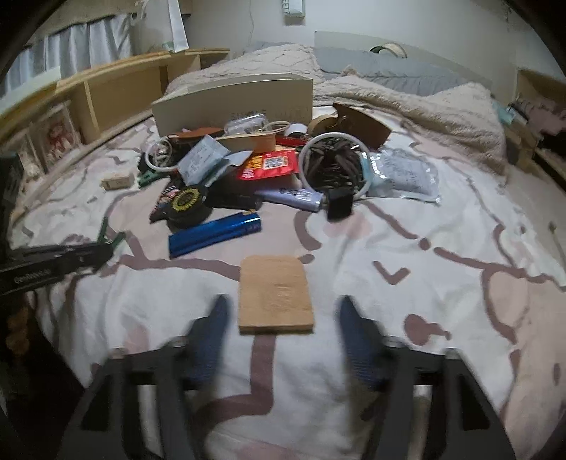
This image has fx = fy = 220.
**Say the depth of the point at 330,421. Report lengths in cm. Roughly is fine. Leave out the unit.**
8

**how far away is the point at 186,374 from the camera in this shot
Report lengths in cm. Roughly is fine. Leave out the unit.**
6

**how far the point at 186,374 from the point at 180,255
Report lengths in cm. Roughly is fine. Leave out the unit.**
12

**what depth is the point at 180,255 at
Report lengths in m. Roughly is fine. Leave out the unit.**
0.16

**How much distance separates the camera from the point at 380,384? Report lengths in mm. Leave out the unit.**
61

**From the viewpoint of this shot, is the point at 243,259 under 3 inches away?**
No

